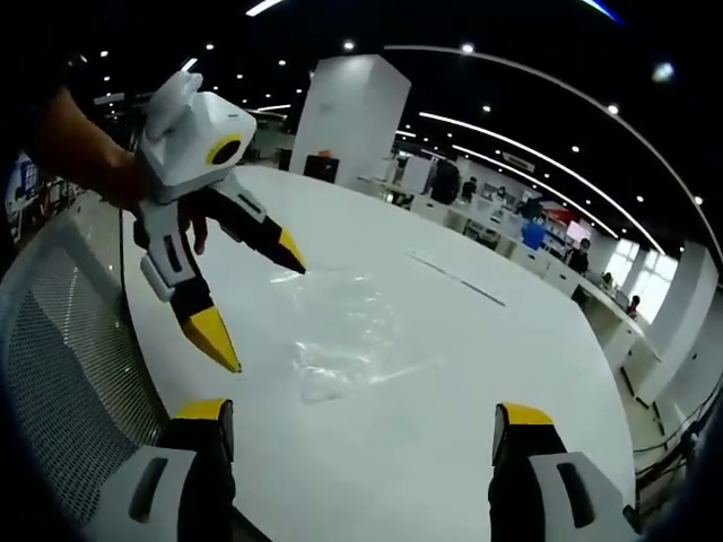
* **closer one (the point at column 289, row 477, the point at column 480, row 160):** The point at column 289, row 477.
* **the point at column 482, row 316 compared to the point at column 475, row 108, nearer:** The point at column 482, row 316.
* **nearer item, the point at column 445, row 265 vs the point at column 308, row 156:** The point at column 445, row 265.
